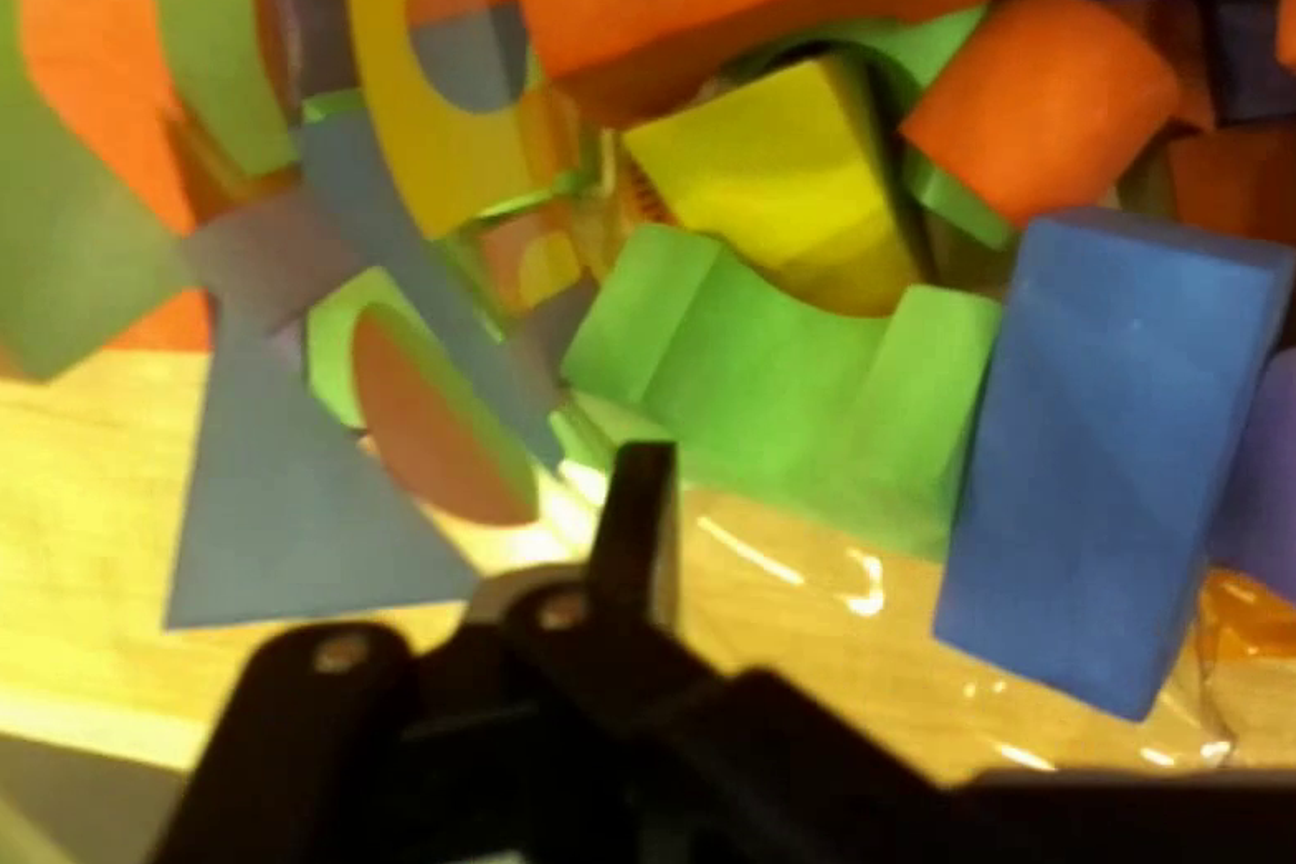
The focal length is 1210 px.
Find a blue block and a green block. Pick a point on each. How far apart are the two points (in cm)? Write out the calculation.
Blue block: pixel (1146, 298), depth ≈ 18.4 cm
Green block: pixel (809, 402), depth ≈ 22.6 cm
Gap across the image ≈ 5.3 cm
Depth gap = 22.6 − 18.4 = 4.2 cm
Straight-line distance = √(gap across the image² + depth gap²) = √(5.3² + 4.2²) = 6.8 cm
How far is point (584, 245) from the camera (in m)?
0.239
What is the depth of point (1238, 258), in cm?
18.1
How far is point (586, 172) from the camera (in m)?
0.238
